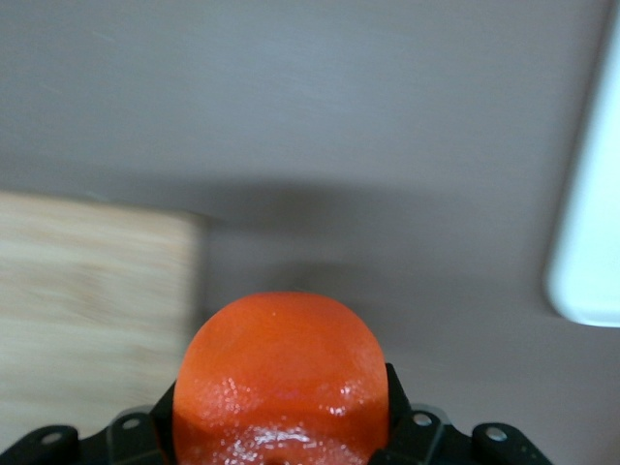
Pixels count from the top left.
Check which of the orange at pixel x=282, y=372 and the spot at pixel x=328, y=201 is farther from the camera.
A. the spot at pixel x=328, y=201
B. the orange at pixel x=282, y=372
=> A
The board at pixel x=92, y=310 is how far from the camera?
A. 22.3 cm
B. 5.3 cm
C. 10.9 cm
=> A
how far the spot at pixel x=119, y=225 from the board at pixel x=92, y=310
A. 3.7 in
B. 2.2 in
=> B
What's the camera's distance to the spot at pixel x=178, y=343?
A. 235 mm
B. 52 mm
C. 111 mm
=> A
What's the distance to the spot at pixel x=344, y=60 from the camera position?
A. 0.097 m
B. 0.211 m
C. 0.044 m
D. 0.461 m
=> B
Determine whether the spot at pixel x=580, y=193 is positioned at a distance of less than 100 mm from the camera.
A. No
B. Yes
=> A
